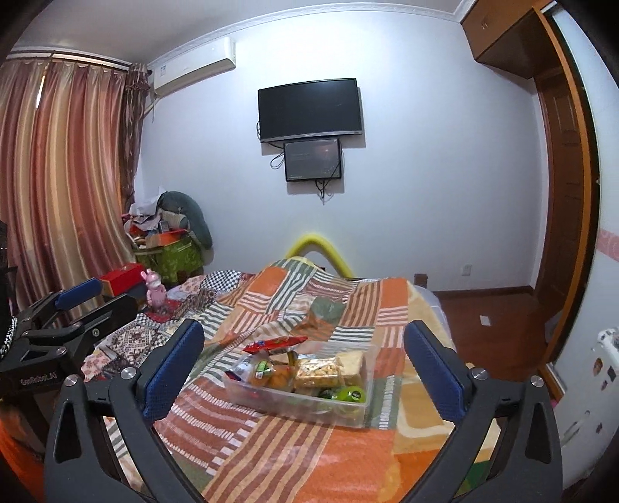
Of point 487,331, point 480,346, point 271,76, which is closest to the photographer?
point 480,346

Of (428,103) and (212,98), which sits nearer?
(428,103)

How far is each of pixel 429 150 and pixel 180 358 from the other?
71.68 inches

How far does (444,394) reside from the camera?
7.2cm

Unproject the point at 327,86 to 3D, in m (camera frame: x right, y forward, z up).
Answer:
(0.175, 1.355, 1.187)

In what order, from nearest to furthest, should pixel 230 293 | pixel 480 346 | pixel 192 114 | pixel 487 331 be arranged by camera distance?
pixel 230 293 < pixel 480 346 < pixel 487 331 < pixel 192 114

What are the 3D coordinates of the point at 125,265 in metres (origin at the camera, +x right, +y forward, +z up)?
(-1.020, 1.106, -0.048)

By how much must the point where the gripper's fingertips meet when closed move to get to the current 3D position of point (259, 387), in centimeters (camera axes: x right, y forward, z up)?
(-7.1, 21.9, -17.8)

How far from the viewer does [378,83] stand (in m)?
1.325

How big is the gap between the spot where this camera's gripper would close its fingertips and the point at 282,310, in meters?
0.668

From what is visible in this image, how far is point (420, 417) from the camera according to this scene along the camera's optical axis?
0.297m

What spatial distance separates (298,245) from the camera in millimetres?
1805

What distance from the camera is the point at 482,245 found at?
1.526 metres

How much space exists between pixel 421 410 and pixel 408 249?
5.002 feet

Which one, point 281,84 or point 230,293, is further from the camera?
point 281,84

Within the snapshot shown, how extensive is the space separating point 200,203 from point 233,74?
115.1cm

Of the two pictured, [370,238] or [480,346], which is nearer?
[480,346]

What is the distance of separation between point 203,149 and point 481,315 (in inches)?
101.48

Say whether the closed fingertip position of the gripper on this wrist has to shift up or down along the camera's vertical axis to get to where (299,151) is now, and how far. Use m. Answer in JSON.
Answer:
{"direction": "up", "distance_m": 0.762}

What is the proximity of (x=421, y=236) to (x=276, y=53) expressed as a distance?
182.9cm

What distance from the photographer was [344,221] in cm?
170.8

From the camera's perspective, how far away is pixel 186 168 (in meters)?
1.807

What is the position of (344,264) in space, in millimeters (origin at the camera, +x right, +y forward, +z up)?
(323, 1806, -54)

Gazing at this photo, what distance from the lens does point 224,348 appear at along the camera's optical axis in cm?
56.5

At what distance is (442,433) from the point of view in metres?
0.249

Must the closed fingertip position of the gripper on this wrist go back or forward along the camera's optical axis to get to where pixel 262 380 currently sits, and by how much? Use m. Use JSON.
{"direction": "forward", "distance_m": 0.214}

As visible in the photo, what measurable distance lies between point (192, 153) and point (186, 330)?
209.3cm
